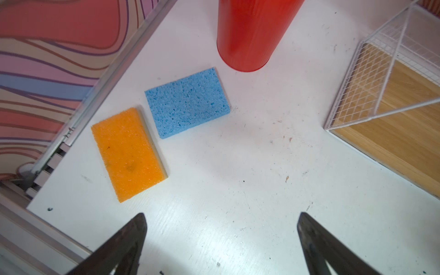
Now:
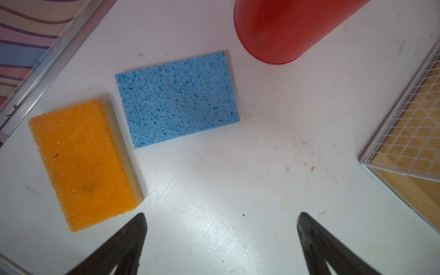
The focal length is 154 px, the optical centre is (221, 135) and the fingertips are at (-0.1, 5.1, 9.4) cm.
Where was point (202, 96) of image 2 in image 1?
[202, 97]
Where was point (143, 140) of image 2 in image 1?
[165, 131]
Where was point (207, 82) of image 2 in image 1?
[205, 88]
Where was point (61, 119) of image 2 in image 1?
[111, 123]
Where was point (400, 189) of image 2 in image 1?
[359, 144]
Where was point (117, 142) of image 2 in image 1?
[148, 135]
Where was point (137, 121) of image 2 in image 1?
[160, 119]
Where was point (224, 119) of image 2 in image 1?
[219, 110]
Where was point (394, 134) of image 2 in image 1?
[342, 104]
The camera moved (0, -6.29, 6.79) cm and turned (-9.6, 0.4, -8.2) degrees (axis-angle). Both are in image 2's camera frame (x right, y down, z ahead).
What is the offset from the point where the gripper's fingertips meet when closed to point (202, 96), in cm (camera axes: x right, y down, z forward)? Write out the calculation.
Match in image 1: (202, 97)
Lens distortion: small
With the camera's turn undone = (202, 97) rotated by (9.6, -0.4, 8.2) degrees = (208, 66)
Parallax in y = 66 - 96 = -30 px
Pixels from centre = 66 - 135 = -69 px
Depth = (focal length · move down - pixels from centre · move ahead) / parallax = (154 · (-6.29) - (-69) · 6.79) / (-30) = (-968.66 - (-468.51)) / (-30) = -500.15 / (-30) = 16.7 cm
Right of the camera ≈ -2.1 cm
Down from the camera ≈ -3.9 cm
From the fingertips = (right, down, depth) - fingertips = (-2.1, -3.9, 16.7) - (-0.1, 5.1, 9.4) = (-2.0, -9.0, 7.3) cm
Between the fingers? no
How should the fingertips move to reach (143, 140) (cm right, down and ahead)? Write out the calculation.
Match in image 1: (165, 131)
Lens distortion: small
With the camera's turn undone = (165, 131) rotated by (9.6, -0.4, 8.2) degrees = (166, 97)
Parallax in y = 97 - 140 = -43 px
Pixels from centre = 97 - 135 = -38 px
Depth = (focal length · move down - pixels from centre · move ahead) / parallax = (154 · (-6.29) - (-38) · 6.79) / (-43) = (-968.66 - (-258.02)) / (-43) = -710.64 / (-43) = 16.5 cm
Right of the camera = (x - centre x) · depth / focal length = (143 - 221) · 16.5 / 154 = -8.4 cm
Down from the camera = (y - centre y) · depth / focal length = (140 - 135) · 16.5 / 154 = 0.5 cm
From the fingertips = (right, down, depth) - fingertips = (-8.4, 0.5, 16.5) - (-0.1, 5.1, 9.4) = (-8.3, -4.6, 7.1) cm
Between the fingers? no
